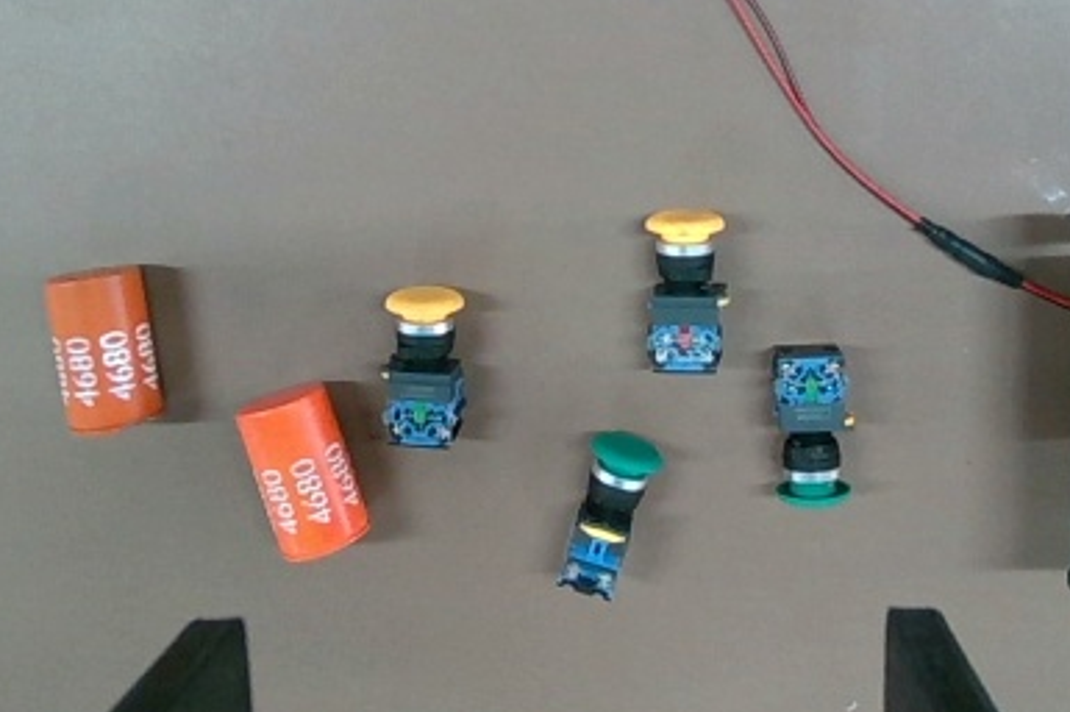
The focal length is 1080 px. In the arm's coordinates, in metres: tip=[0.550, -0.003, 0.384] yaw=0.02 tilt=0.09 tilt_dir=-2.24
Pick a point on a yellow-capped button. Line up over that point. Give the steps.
Yellow-capped button: pixel (421, 304)
Spot straight below the gripper: (664, 241)
Error right in the picture ≈ -0.122 m
Error up in the picture ≈ -0.031 m
Picture right, in the arm's axes = (cos(yaw), sin(yaw)) = (cos(0.02), sin(0.02)) = (1.000, 0.020)
Picture up, in the arm's axes = (-sin(yaw), cos(yaw)) = (-0.020, 1.000)
Move = error right × picture right + error up × picture up = -0.122 × (1.000, 0.020) + (-0.031) × (-0.020, 1.000) = (-0.121, -0.033) m
Target = tip + move = (0.550, -0.003) + (-0.121, -0.033) = (0.429, -0.036) m
Length of the move = √((-0.121)² + (-0.033)²) = 0.125 m
Lined up to begin with (within 0.02 m)? 0.125 ≥ 0.02, so no
